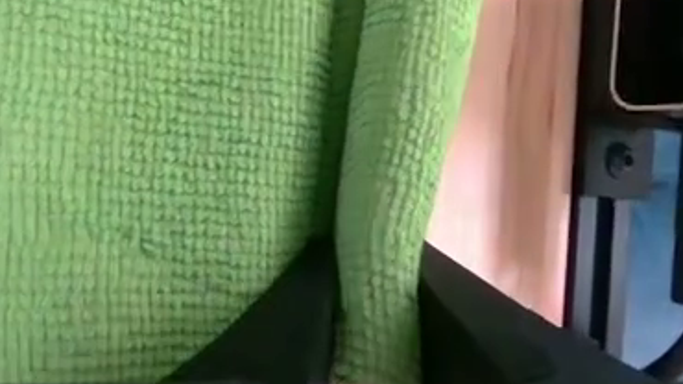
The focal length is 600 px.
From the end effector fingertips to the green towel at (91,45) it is 6.0 cm.
